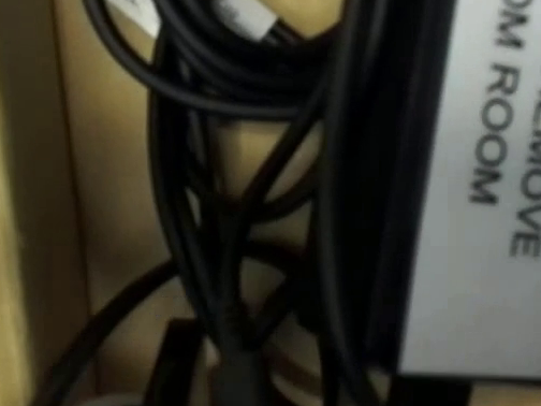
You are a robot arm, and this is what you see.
Q1. If I'm looking through this camera, how far away is the spot at pixel <90, 1>?
A1. Approx. 15.1 centimeters

Q2. What is the depth value of the spot at pixel <59, 213>?
A2. Approx. 15.8 centimeters

Q3. Determine the distance from the spot at pixel <480, 120> to the spot at pixel <59, 213>.
A3. Approx. 8.6 centimeters

Q4. what is distance of the spot at pixel <480, 120> to the camera
A4. Approx. 11.6 centimeters

Q5. Let me know the depth of the spot at pixel <454, 226>.
A5. Approx. 11.7 centimeters

Q6. Distance of the spot at pixel <411, 12> relative to the spot at pixel <464, 22>?
A6. Approx. 1.1 centimeters

Q7. The spot at pixel <464, 22> — depth?
A7. Approx. 11.4 centimeters

Q8. how far apart the spot at pixel <90, 1> and the spot at pixel <454, 226>
A8. Approx. 8.1 centimeters

